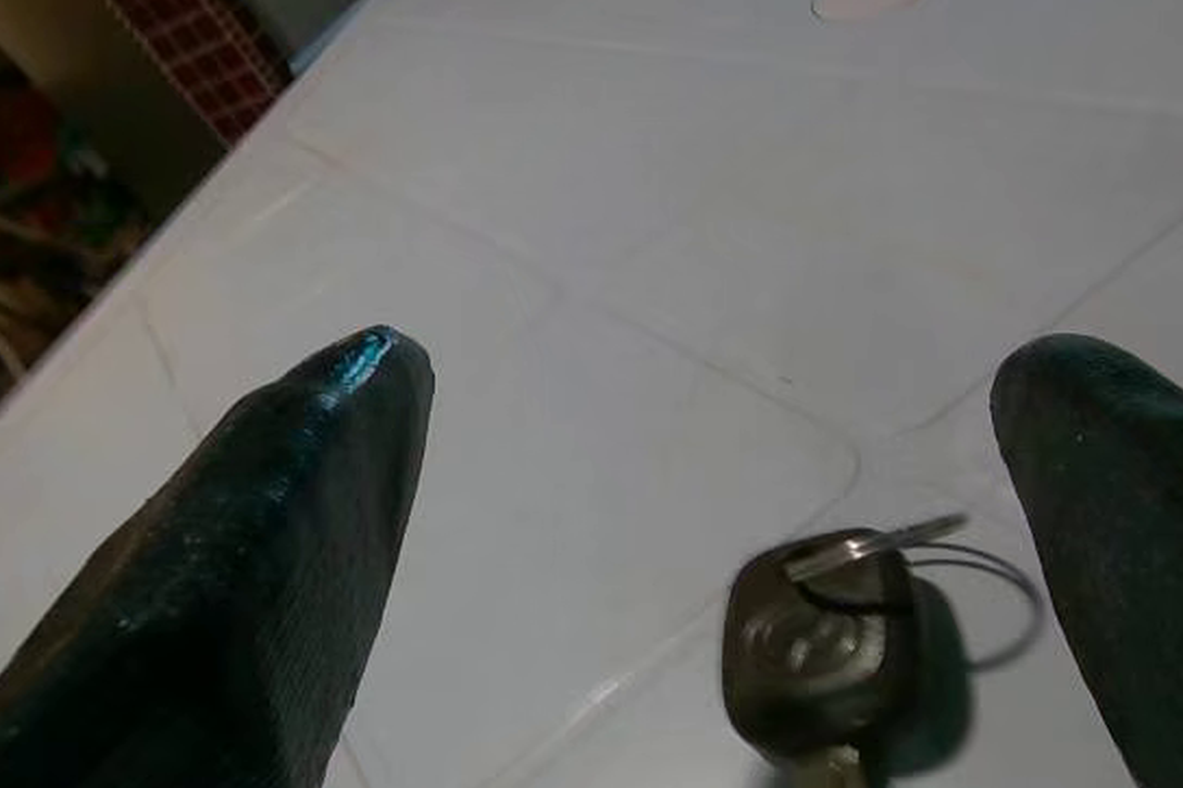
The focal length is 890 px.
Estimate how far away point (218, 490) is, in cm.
6.5
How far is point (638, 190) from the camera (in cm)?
28.5
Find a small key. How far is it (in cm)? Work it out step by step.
Pixel: (820, 649)
Opposite edges: (723, 688), (914, 688)
Size in pixels = 914 - 723 = 191 px
Actual size ~ 2.9 cm
Depth = focal length * actual size / size in pixels = 890 * 2.9 / 191 = 13.5 cm
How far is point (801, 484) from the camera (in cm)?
17.2
